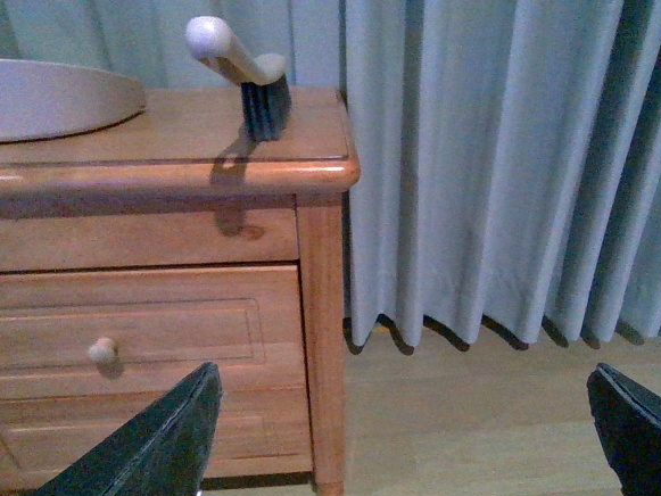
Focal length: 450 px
Give the straight-line distance between the brush at <269, 105> and the tool tip. [centimeters] Format: JSON Answer: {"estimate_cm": 41.0}
